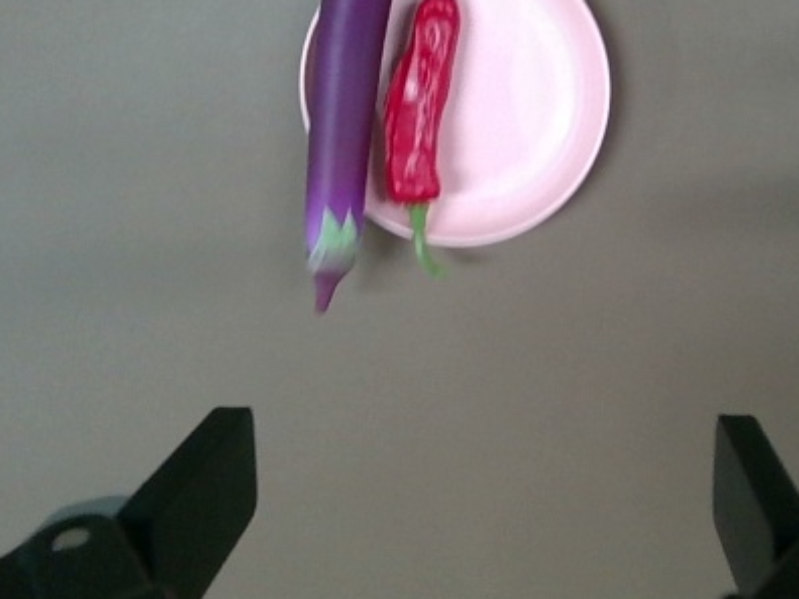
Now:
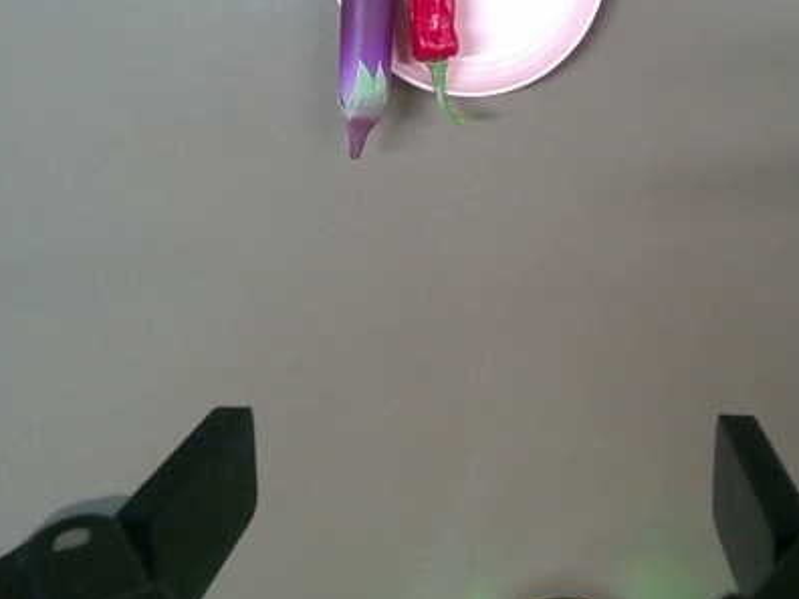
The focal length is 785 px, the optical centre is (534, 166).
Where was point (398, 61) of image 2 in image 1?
[375, 203]
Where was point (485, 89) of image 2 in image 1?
[473, 234]
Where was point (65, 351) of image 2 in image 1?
[15, 496]
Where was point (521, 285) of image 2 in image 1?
[511, 447]
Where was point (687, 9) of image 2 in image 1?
[701, 147]
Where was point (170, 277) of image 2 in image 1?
[128, 421]
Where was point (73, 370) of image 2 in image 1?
[23, 516]
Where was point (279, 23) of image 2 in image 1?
[249, 152]
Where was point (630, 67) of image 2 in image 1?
[636, 211]
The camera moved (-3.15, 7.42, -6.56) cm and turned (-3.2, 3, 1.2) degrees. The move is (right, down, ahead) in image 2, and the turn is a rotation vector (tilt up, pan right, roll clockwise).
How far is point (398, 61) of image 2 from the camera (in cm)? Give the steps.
Same point in image 1: (375, 203)
Lens distortion: small
Without the rotation = (375, 203) rotated by (3.2, -3, -1.2) degrees = (332, 163)
Parallax in y = 163 - 61 = 102 px
Pixels from centre = 163 - 166 = -3 px
Depth = (focal length * move down - pixels from centre * move ahead) / parallax = (785 * 7.42 - (-3) * (-6.56)) / 102 = (5824.7 - 19.68) / 102 = 5805.02 / 102 = 56.9 cm
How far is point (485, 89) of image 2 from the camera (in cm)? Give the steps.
Same point in image 1: (473, 234)
Lens distortion: small
Without the rotation = (473, 234) rotated by (3.2, -3, -1.2) degrees = (433, 192)
Parallax in y = 192 - 89 = 103 px
Pixels from centre = 192 - 166 = 26 px
Depth = (focal length * move down - pixels from centre * move ahead) / parallax = (785 * 7.42 - 26 * (-6.56)) / 103 = (5824.7 - (-170.56)) / 103 = 5995.26 / 103 = 58.2 cm
